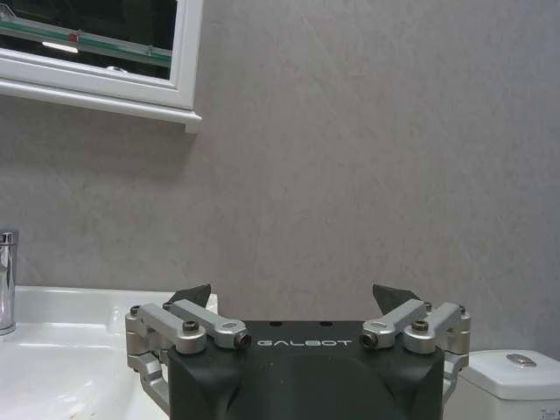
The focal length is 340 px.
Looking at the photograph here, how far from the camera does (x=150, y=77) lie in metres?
0.658

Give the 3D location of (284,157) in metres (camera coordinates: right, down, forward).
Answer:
(0.027, -0.139, 0.843)

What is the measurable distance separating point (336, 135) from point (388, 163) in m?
0.171

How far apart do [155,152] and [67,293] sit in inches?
13.67

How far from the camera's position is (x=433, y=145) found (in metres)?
0.962

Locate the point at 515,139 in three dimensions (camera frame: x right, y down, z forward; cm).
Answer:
(75.0, -22.9, 104.1)

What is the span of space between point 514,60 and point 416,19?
364 mm

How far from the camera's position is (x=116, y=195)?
2.435 ft

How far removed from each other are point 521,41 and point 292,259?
3.238 feet

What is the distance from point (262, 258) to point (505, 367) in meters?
0.713

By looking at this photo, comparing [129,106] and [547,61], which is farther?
[547,61]

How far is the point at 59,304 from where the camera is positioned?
69.6 centimetres

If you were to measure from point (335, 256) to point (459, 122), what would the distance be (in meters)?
0.546

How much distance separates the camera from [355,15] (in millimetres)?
889

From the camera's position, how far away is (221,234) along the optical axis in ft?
2.651

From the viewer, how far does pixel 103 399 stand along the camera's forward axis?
55.9 centimetres

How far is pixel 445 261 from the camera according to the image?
0.983 metres

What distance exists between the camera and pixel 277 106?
2.740ft

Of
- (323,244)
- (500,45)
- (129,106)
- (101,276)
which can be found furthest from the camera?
(500,45)

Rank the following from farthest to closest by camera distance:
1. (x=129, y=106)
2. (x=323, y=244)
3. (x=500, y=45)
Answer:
(x=500, y=45) → (x=323, y=244) → (x=129, y=106)

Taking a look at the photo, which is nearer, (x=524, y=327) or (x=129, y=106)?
(x=129, y=106)

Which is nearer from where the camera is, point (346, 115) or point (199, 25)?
point (199, 25)

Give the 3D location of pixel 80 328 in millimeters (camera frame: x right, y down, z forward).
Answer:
(-390, 234, 685)
